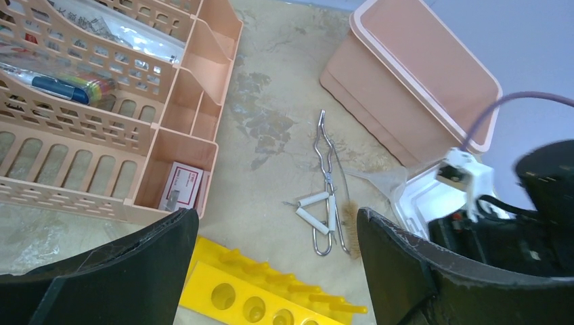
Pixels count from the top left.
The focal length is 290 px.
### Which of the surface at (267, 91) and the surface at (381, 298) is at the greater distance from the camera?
the surface at (267, 91)

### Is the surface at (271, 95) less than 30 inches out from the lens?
yep

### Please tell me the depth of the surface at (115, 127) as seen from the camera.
approx. 12 inches

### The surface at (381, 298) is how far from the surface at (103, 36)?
approx. 16 inches

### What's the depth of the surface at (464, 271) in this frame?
approx. 3 inches

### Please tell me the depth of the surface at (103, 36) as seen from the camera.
approx. 14 inches

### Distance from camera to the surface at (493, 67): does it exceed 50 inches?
nope

